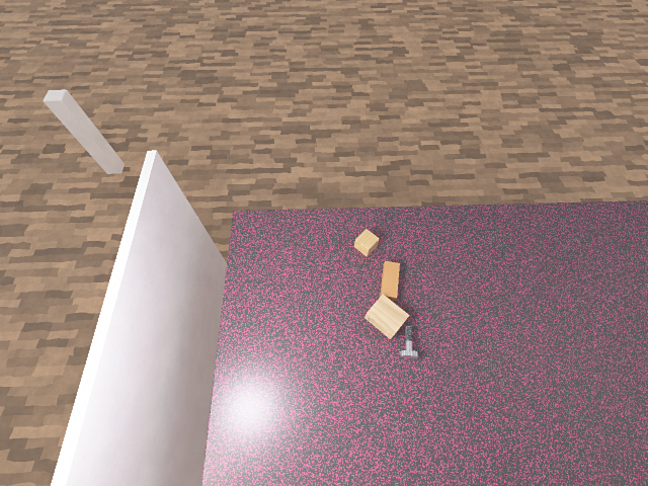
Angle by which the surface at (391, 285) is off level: 0 degrees
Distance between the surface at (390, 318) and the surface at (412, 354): 9.0 centimeters
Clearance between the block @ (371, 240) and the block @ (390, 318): 11.8 centimeters
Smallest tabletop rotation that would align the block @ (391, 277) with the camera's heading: 10 degrees
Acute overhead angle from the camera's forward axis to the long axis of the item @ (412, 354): 5 degrees
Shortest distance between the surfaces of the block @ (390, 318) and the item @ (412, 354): 0.9 centimeters
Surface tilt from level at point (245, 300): 0 degrees
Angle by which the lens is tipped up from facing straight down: 28 degrees
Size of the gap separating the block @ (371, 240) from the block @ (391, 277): 4.7 centimeters
